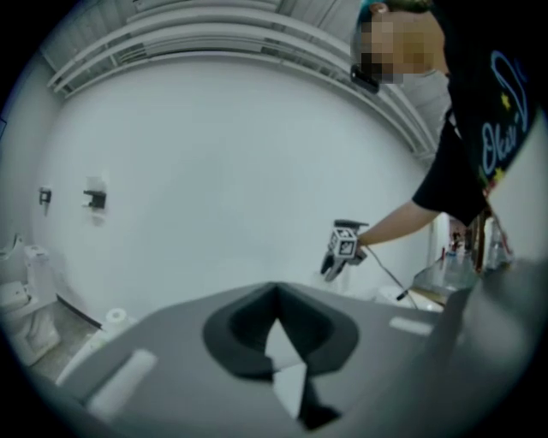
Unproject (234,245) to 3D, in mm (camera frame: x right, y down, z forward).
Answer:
(-221, 144, 664)

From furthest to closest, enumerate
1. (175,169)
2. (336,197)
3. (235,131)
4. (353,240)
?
(336,197)
(235,131)
(175,169)
(353,240)

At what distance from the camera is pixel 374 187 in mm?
1047

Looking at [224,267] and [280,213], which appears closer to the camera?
[224,267]

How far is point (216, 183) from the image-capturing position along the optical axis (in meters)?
0.657

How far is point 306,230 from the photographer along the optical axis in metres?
0.792

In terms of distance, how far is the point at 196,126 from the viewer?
633 mm

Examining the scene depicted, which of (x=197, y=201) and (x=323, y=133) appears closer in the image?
(x=197, y=201)

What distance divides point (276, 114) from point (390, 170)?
1.457 m

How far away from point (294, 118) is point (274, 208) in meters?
0.731

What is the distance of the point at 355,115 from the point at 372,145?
40.0 centimetres

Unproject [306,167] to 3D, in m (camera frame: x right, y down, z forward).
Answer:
(0.213, -0.346, 0.828)

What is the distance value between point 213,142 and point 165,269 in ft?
2.530

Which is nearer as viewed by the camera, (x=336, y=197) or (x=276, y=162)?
(x=276, y=162)

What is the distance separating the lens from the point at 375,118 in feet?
4.130

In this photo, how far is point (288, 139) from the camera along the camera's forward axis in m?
0.805

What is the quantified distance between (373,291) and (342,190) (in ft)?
3.319

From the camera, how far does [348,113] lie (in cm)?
106.0

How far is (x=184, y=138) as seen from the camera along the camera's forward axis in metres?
0.610

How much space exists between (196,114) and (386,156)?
1963mm

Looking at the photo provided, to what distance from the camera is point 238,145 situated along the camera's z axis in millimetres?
704

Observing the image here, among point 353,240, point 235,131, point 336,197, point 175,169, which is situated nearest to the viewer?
point 353,240

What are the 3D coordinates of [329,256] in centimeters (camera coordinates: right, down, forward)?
(21.3, 15.1, 48.0)
